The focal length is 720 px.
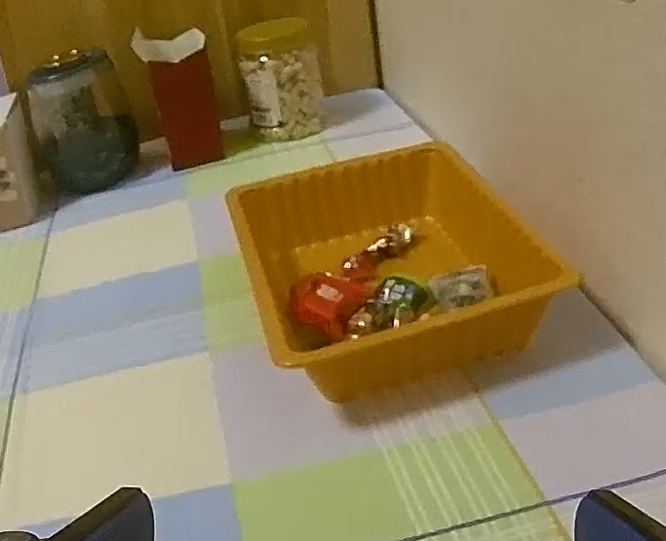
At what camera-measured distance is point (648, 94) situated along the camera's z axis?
16.35 inches

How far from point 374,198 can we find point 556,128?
0.19m

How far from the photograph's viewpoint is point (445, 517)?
1.314ft

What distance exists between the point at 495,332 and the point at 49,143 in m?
0.61

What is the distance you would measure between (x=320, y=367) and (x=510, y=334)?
0.447 ft

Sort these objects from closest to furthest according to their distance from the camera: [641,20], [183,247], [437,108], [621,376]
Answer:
[641,20], [621,376], [183,247], [437,108]

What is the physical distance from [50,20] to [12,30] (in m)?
0.05

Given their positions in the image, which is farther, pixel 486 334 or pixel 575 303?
pixel 575 303

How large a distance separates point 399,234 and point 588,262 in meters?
0.17

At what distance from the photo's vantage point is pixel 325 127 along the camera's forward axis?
92.6 centimetres

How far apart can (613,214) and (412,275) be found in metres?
0.16

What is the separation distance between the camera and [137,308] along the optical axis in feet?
2.10

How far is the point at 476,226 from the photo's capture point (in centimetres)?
60.7

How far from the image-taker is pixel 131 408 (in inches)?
20.74

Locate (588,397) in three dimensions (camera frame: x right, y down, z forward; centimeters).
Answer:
(17.0, 8.3, 46.2)

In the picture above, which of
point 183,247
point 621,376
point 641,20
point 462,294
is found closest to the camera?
point 641,20

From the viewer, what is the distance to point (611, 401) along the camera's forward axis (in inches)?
17.96

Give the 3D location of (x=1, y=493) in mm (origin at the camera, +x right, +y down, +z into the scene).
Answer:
(-238, 155, 466)

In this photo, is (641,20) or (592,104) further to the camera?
(592,104)

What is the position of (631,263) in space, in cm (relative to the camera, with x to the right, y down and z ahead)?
(20.9, -0.7, 48.6)

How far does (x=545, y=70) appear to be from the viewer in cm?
54.3

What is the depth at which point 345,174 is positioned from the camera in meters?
0.67
